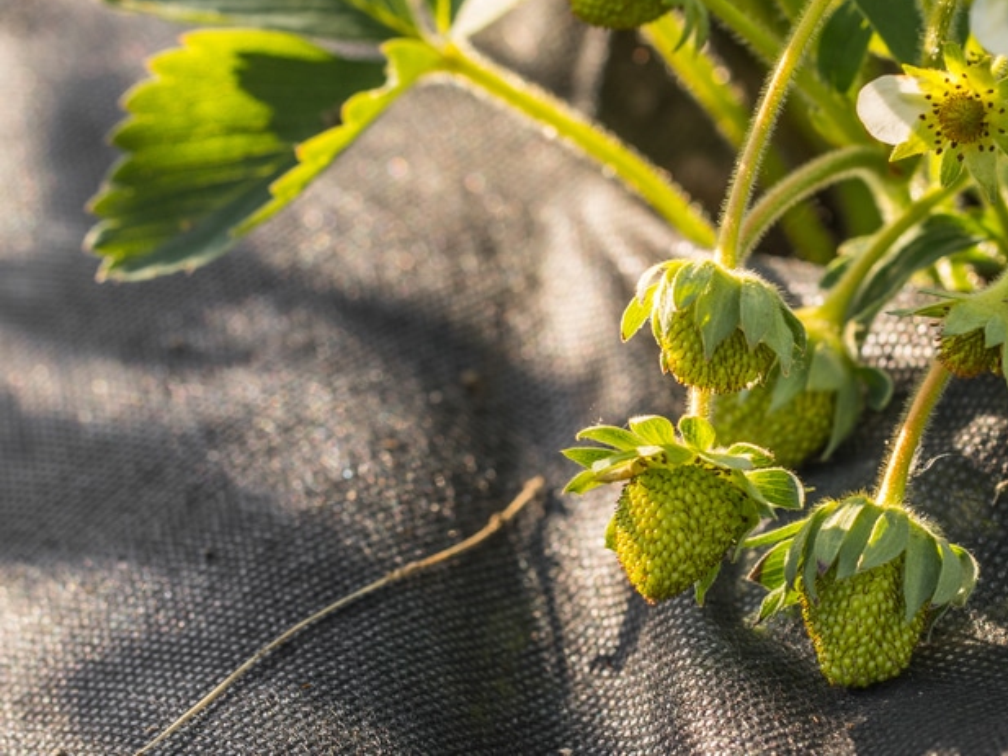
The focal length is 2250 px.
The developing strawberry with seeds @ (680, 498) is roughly 3.1 centimeters across.
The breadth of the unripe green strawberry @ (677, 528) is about 1.8 centimeters.
